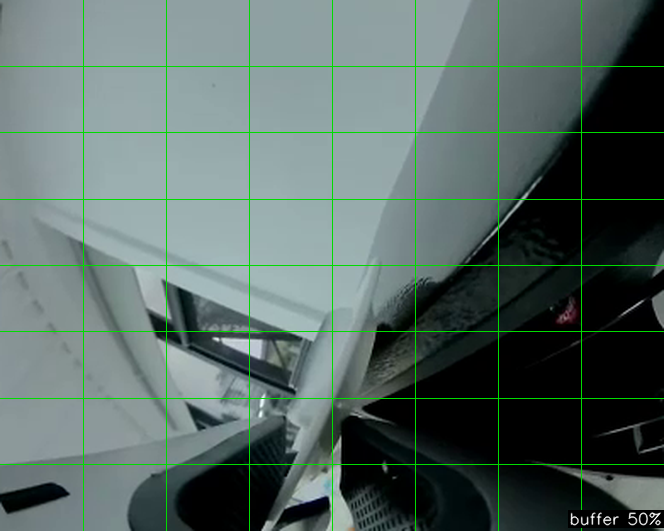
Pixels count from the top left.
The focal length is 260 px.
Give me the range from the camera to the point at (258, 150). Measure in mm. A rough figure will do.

467

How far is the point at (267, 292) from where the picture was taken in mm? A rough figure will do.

681

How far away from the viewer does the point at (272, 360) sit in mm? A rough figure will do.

1429

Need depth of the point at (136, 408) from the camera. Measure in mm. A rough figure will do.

2098

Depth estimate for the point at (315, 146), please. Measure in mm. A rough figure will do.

443

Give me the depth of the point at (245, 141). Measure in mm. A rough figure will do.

462

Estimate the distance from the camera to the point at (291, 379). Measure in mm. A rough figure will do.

1400

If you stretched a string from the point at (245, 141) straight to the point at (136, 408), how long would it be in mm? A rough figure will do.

3117

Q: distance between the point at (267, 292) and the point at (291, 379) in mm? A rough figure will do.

935

